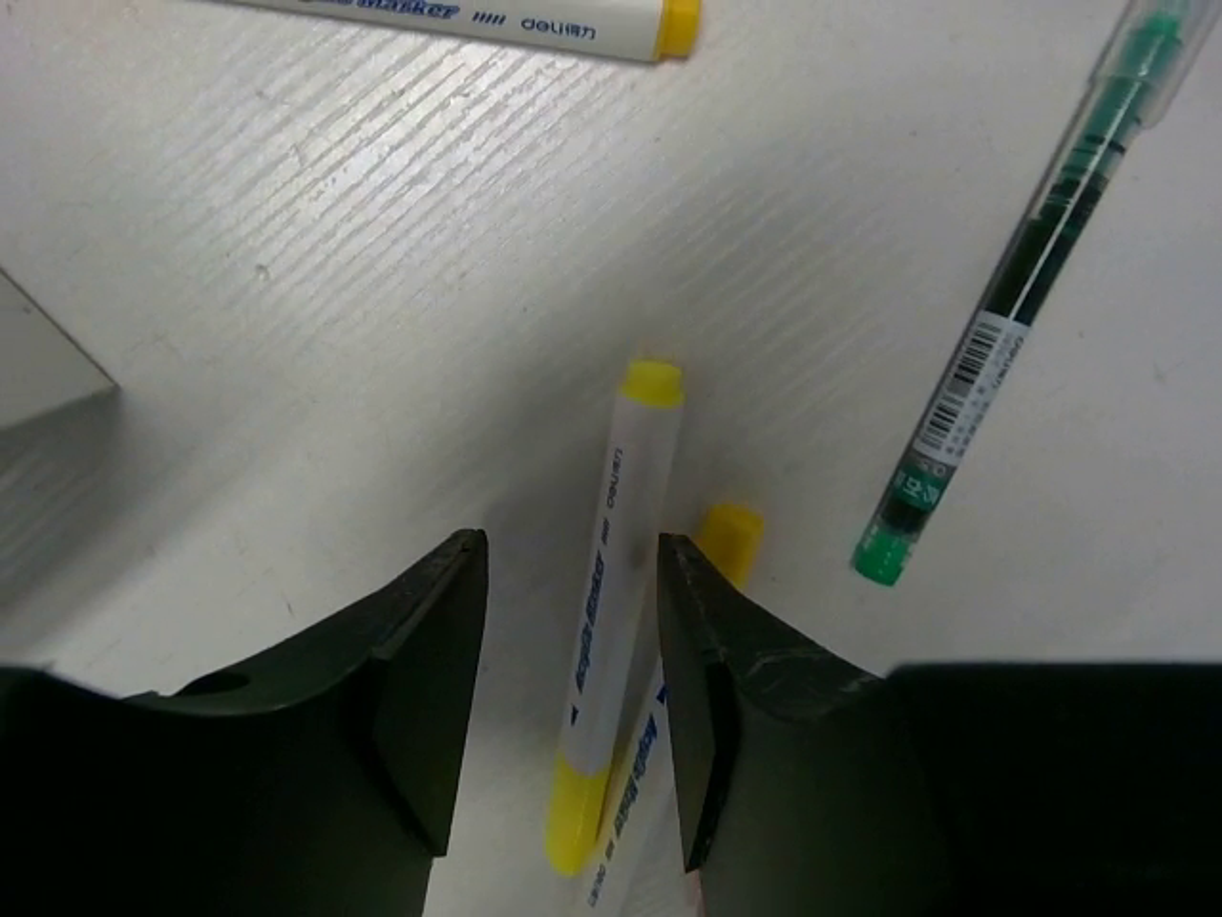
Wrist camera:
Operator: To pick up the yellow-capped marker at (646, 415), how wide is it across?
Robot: about 1.3 cm
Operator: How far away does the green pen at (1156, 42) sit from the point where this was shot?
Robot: about 12.9 cm
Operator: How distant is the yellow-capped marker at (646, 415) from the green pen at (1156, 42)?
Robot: about 10.9 cm
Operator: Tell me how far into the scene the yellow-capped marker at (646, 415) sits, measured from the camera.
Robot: about 14.4 cm
